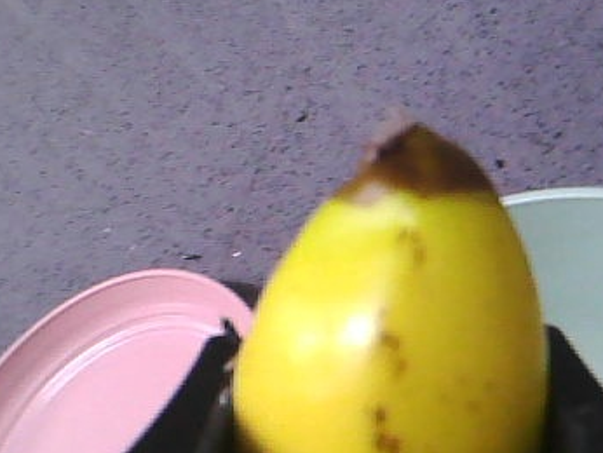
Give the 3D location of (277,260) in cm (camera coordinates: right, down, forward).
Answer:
(-1.2, 1.7, 43.3)

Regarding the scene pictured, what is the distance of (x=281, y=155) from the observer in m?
0.474

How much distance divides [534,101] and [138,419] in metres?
0.241

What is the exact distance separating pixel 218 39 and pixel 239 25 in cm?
1.7

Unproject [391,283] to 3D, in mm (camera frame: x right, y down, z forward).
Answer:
(9, 5, 82)

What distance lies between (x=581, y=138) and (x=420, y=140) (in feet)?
1.006

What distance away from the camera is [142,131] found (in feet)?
1.827

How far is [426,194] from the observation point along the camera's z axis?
0.087 metres

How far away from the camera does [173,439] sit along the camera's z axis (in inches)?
3.32

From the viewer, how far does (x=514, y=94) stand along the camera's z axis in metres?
0.411

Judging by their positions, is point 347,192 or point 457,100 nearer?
point 347,192

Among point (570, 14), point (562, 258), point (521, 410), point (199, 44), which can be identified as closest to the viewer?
point (521, 410)

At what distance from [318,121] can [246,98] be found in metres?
0.064

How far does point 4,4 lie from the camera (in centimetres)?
77.0

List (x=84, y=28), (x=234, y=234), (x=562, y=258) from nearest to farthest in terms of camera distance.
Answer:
(x=562, y=258)
(x=234, y=234)
(x=84, y=28)

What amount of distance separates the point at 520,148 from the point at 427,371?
0.328 metres

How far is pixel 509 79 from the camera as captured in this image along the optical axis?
0.418m

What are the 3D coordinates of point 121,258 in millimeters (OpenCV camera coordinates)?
(-103, 18, 497)

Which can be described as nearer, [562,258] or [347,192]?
[347,192]

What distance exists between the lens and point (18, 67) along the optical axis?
2.267ft

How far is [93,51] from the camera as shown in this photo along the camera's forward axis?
0.645 metres

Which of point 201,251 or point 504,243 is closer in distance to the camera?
point 504,243
